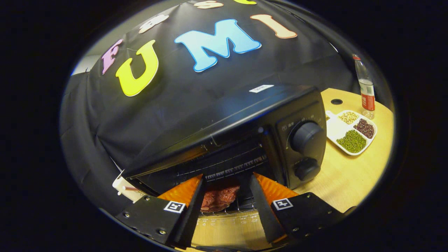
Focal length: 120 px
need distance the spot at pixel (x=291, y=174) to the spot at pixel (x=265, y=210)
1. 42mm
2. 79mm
2.
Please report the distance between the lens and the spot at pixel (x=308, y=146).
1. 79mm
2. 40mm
1.
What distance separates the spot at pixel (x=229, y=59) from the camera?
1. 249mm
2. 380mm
2.
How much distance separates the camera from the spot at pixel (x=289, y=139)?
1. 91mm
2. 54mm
1.
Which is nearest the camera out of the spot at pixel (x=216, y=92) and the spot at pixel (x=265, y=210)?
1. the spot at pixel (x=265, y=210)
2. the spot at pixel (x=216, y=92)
1.
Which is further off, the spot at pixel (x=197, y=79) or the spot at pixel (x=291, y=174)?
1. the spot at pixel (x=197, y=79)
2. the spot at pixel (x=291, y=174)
1.
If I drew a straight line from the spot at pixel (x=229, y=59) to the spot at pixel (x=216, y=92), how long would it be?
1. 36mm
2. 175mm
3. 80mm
2.
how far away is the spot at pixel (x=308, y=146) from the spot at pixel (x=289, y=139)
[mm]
22mm.
